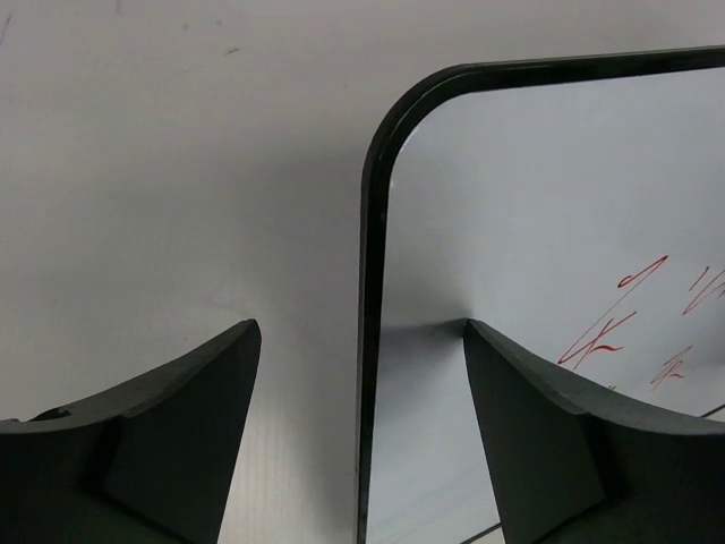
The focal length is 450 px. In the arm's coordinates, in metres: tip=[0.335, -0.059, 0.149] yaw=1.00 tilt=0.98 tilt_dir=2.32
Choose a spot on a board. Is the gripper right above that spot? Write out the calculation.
Board: at (544, 183)
Going straight down, the gripper lands at: (359, 330)
Error right in the image ~ 0.043 m
Error up in the image ~ 0.043 m
Image right, in the arm's axes = (cos(yaw), sin(yaw)) = (cos(1.00), sin(1.00)) = (0.540, 0.841)
Image up, in the arm's axes = (-sin(yaw), cos(yaw)) = (-0.841, 0.540)
Move = error right * image right + error up * image up = 0.043 * (0.540, 0.841) + 0.043 * (-0.841, 0.540) = (-0.013, 0.059) m
Target = tip + move = (0.335, -0.059) + (-0.013, 0.059) = (0.322, 0.000) m
Distance to move = sqrt((-0.013)**2 + 0.059**2) = 0.060 m
Lined up (within 0.02 m)? 0.060 >= 0.02, so no
